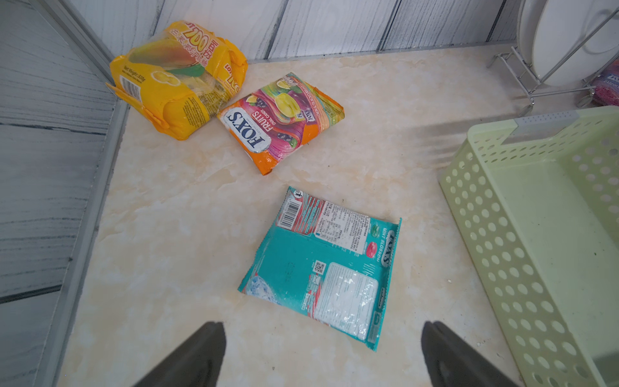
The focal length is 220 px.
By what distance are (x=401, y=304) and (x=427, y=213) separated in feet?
0.382

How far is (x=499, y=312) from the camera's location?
0.235m

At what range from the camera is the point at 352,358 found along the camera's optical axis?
0.230 meters

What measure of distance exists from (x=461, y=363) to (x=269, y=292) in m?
0.200

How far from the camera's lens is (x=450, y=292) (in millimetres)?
254

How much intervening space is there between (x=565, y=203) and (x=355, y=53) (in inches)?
15.86

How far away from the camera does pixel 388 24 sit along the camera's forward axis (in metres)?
0.405

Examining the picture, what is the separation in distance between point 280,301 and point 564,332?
24.4 centimetres

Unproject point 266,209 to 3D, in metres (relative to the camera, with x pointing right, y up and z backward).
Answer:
(-0.068, -0.006, -0.291)

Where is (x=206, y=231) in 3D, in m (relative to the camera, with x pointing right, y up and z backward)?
(-0.141, -0.032, -0.276)

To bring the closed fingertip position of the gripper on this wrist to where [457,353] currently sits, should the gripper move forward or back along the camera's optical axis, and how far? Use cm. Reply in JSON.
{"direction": "back", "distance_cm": 2.5}

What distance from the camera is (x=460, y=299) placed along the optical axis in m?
0.251

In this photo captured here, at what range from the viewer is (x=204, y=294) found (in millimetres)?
248

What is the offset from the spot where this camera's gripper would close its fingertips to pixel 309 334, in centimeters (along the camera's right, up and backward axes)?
(-0.9, -8.2, -14.3)

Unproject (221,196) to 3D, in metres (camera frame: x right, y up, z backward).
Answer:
(-0.130, 0.011, -0.295)

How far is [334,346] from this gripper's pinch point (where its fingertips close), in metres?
0.168

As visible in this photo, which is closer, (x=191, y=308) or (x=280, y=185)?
(x=191, y=308)

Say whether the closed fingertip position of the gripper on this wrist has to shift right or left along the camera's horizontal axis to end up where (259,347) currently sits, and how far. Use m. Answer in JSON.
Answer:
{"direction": "left", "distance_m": 0.061}

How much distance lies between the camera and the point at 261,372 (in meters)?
0.221

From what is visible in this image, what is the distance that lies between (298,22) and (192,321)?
458 millimetres

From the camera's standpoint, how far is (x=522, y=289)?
202 mm

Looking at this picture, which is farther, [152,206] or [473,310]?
[152,206]

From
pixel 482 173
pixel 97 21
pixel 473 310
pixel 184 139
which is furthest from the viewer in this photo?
pixel 97 21

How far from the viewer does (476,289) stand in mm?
254

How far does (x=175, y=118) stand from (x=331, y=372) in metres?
0.353

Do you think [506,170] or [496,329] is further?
[506,170]

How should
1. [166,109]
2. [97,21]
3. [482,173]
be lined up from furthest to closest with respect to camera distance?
[97,21], [166,109], [482,173]
